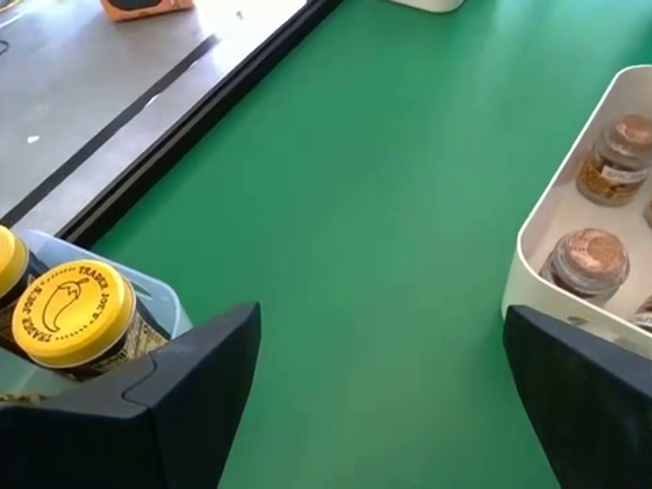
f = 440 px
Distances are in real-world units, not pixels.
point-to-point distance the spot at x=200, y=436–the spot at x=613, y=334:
20 cm
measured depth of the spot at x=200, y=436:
8 cm
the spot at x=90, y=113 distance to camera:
190 cm
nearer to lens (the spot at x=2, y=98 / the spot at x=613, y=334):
The spot at x=613, y=334
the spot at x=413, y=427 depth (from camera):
26 cm
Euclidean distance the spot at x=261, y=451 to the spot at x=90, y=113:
202 cm
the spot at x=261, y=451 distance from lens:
26 cm
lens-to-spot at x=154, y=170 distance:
38 cm
